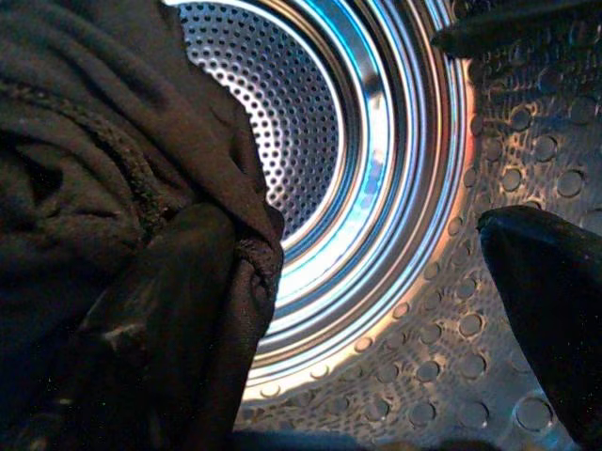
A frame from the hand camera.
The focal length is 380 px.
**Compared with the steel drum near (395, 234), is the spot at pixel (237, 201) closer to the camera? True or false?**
true

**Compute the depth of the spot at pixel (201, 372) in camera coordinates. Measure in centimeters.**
Estimated at 8 centimeters.

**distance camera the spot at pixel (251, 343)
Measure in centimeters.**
Depth: 9 centimeters.

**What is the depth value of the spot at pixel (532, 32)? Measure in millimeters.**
About 343 millimeters.

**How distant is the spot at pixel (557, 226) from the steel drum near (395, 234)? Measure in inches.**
Straight line: 17 inches.

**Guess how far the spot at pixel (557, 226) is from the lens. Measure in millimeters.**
Depth: 74 millimeters.

